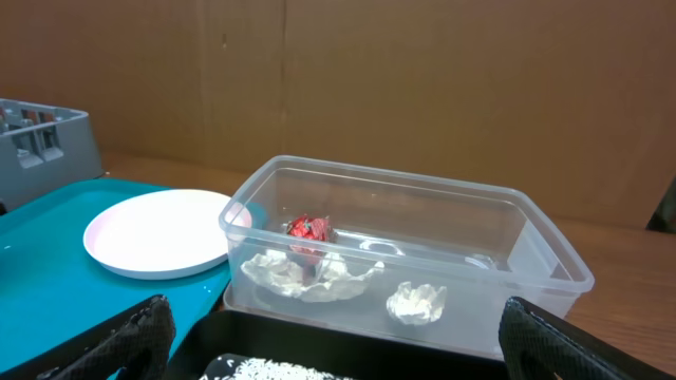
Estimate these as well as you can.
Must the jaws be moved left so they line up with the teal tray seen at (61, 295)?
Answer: yes
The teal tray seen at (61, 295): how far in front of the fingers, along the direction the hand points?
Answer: The teal tray seen at (61, 295) is 0.183 m ahead.
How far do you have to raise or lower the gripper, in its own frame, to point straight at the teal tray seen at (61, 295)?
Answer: The up/down offset of the teal tray seen at (61, 295) from the tool axis, in gripper coordinates, is 0.160 m down.
